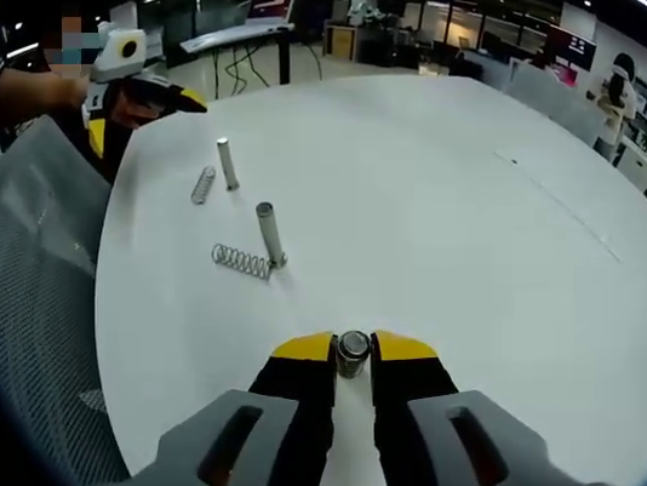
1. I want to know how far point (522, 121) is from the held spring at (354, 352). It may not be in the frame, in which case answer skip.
roughly 0.756 meters
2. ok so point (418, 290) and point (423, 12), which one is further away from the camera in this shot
point (423, 12)
